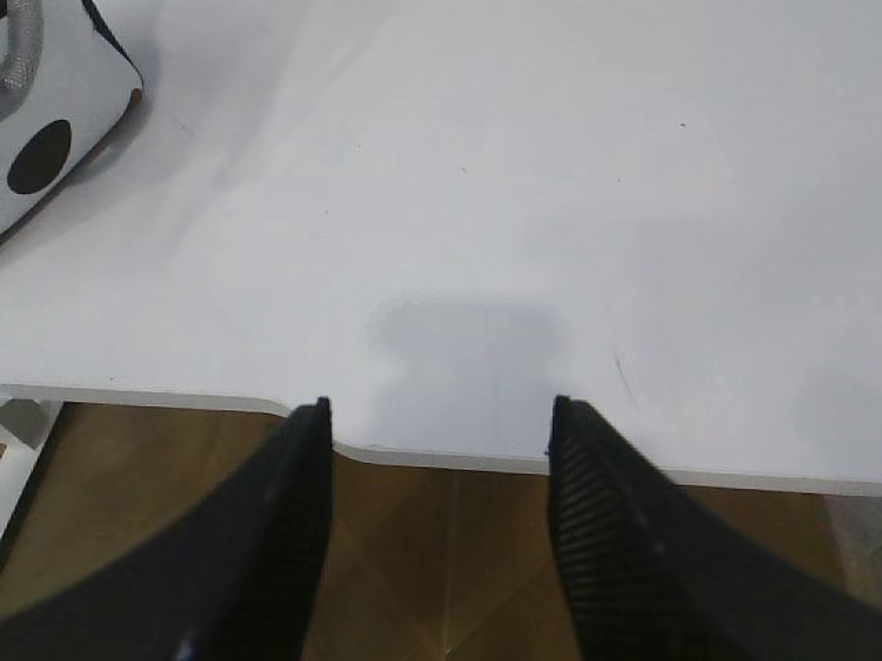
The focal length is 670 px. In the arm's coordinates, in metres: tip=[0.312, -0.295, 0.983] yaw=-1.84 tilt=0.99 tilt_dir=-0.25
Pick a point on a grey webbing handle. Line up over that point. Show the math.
Grey webbing handle: at (19, 65)
Going straight down, the gripper lands at: (445, 617)
Error right in the picture ≈ -0.205 m
Error up in the picture ≈ 0.241 m
Picture right, in the arm's axes = (cos(yaw), sin(yaw)) = (cos(-1.84), sin(-1.84)) = (-0.266, -0.964)
Picture up, in the arm's axes = (-sin(yaw), cos(yaw)) = (0.964, -0.266)
Move = error right · picture right + error up · picture up = -0.205 · (-0.266, -0.964) + 0.241 · (0.964, -0.266) = (0.287, 0.134) m
Goal = tip + move = (0.312, -0.295) + (0.287, 0.134) = (0.599, -0.161) m
Distance to move = √(0.287² + 0.134²) = 0.317 m
Lined up before the move (within 0.02 m)? 0.317 ≥ 0.02, so no
